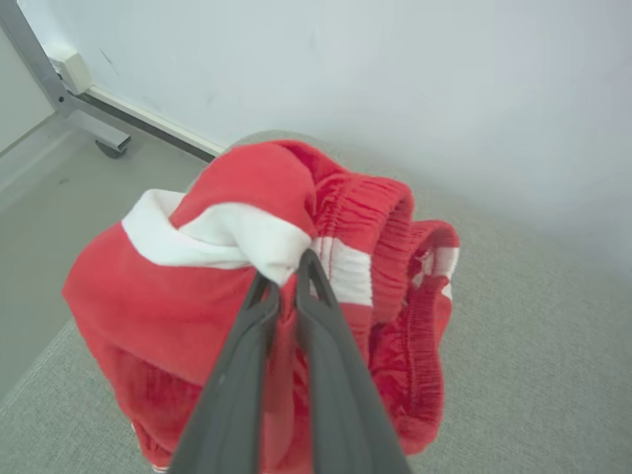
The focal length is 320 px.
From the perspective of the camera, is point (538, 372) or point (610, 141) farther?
point (610, 141)

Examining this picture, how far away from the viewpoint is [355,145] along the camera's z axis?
0.52m

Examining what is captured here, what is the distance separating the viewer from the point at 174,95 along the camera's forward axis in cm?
57.4

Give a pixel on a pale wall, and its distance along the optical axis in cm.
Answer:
[389, 79], 42.5 cm

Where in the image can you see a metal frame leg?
(60, 86)

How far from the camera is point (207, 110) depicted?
0.57 meters

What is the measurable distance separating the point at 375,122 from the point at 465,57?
135 millimetres

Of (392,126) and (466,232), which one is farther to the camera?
(392,126)

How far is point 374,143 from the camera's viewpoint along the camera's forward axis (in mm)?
502

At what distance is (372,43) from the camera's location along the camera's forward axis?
15.77 inches

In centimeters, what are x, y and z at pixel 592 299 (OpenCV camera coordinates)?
(26.9, 6.1, 32.3)

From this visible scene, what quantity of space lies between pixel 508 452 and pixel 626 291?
231 millimetres

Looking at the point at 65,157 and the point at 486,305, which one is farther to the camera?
the point at 65,157

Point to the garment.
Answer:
[172, 303]

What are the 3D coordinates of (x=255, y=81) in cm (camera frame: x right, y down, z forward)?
(-9.4, -24.2, 49.5)

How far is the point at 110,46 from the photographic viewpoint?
1.753ft

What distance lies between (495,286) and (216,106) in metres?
0.51

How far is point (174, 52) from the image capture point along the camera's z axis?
1.648ft

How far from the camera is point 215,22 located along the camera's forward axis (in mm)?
443

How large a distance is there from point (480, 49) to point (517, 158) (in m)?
0.15
